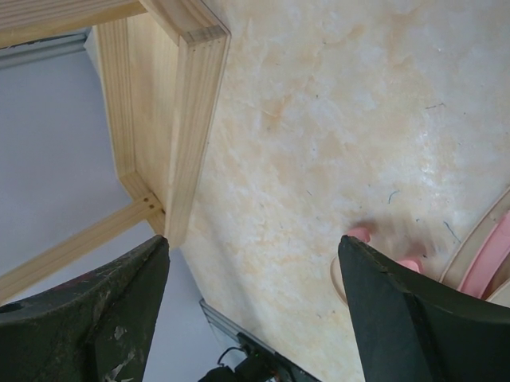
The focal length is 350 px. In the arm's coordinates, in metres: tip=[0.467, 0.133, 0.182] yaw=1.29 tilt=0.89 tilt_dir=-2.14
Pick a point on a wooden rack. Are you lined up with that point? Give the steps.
Wooden rack: pixel (149, 35)
Spot straight below the gripper: (440, 133)
Gap right in the picture ≈ -0.418 m
Gap up in the picture ≈ -0.006 m, after correcting for the viewing angle (in raw pixels, the point is above the landing spot)
Picture right, in the arm's axes = (cos(yaw), sin(yaw)) = (cos(1.29), sin(1.29)) = (0.277, 0.961)
Picture up, in the arm's axes = (-sin(yaw), cos(yaw)) = (-0.961, 0.277)
Move = gap right × picture right + gap up × picture up = -0.418 × (0.277, 0.961) + (-0.006) × (-0.961, 0.277) = (-0.110, -0.403) m
Goal = tip + move = (0.467, 0.133) + (-0.110, -0.403) = (0.357, -0.270) m
Distance to move = √((-0.110)² + (-0.403)²) = 0.418 m
Lined up (within 0.02 m)? 0.418 ≥ 0.02, so no
